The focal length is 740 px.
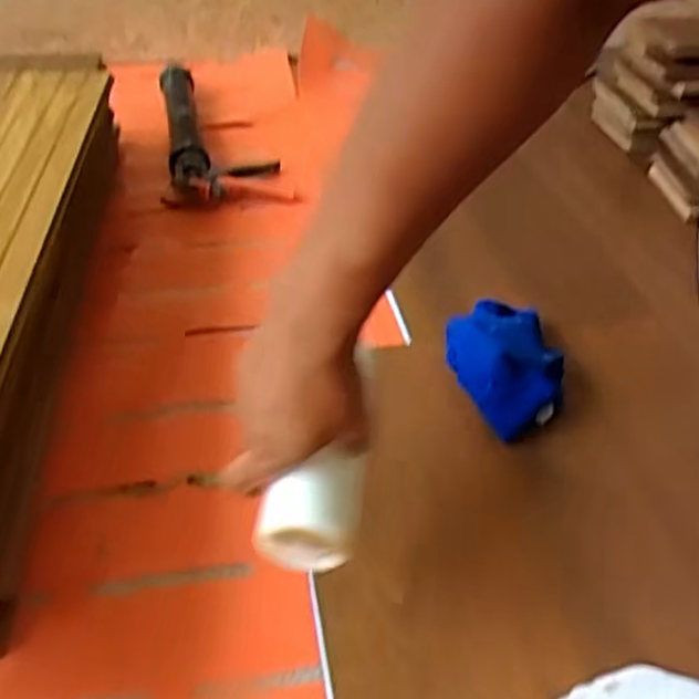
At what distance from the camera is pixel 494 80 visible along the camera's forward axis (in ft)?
1.19

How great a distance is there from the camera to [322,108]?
144.6 centimetres

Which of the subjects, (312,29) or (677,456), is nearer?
(677,456)

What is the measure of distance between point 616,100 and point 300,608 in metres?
0.96

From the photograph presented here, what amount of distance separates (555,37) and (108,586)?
51.8 cm

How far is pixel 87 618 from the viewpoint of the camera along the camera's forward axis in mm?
584

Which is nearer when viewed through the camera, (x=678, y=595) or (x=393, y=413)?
(x=678, y=595)

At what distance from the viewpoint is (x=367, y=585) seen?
592 mm

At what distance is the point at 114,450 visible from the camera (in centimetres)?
76.7

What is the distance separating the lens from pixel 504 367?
716 millimetres

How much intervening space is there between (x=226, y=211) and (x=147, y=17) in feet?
2.02

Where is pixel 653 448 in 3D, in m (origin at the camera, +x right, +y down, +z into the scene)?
(0.294, 0.096, 0.719)

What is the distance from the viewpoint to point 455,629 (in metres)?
0.57

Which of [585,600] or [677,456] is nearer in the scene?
[585,600]

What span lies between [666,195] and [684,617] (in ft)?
2.35

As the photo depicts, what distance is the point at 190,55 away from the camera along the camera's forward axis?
4.878 ft

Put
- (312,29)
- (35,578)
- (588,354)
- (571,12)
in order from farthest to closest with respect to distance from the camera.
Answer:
(312,29), (588,354), (35,578), (571,12)

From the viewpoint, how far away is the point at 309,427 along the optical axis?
0.44m

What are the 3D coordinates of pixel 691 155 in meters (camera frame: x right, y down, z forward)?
(0.483, -0.274, 1.048)

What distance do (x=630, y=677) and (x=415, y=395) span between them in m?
0.38

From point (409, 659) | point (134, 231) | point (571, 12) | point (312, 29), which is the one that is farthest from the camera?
point (312, 29)

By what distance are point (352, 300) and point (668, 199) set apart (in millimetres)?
870

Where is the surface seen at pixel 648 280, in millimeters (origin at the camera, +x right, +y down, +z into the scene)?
(403, -93, 998)
